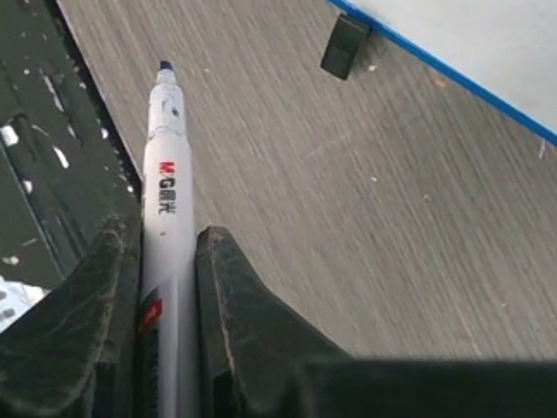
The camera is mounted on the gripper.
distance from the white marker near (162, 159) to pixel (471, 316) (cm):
23.4
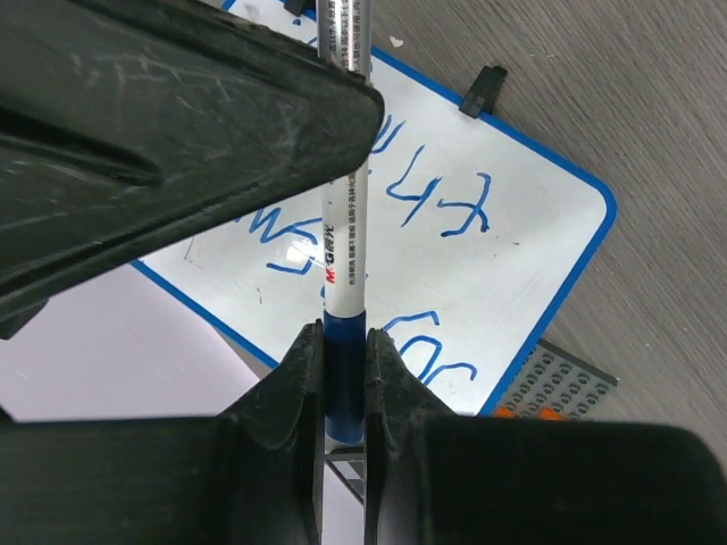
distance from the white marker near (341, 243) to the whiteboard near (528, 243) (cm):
22.1
